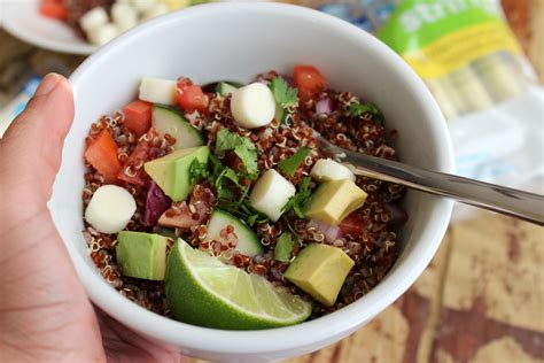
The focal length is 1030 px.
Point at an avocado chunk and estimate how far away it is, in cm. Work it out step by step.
Location: (320, 271)
Endpoints: (285, 273), (350, 269)
Apparent span = √((350 − 285)² + (273 − 269)²) = 65 px
Actual span ≈ 2.6 cm
Depth = focal length × actual span ÷ apparent span = 1030 × 2.6 ÷ 65 = 41.2 cm
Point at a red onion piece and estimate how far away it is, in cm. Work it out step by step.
Location: (155, 205)
Endpoints: (149, 225), (157, 185)
Apparent span = √((157 − 149)² + (225 − 185)²) = 41 px
Actual span ≈ 1.7 cm
Depth = focal length × actual span ÷ apparent span = 1030 × 1.7 ÷ 41 = 42.7 cm
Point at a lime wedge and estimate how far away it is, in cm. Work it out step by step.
Location: (226, 294)
Endpoints: (165, 276), (305, 318)
Apparent span = √((305 − 165)² + (318 − 276)²) = 146 px
Actual span ≈ 5.8 cm
Depth = focal length × actual span ÷ apparent span = 1030 × 5.8 ÷ 146 = 40.9 cm
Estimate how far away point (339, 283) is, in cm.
41.7
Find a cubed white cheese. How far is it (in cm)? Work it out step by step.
Location: (271, 194)
Endpoints: (264, 213), (279, 174)
Apparent span = √((279 − 264)² + (213 − 174)²) = 42 px
Actual span ≈ 1.7 cm
Depth = focal length × actual span ÷ apparent span = 1030 × 1.7 ÷ 42 = 41.7 cm
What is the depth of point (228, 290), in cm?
40.9
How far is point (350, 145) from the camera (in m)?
0.46
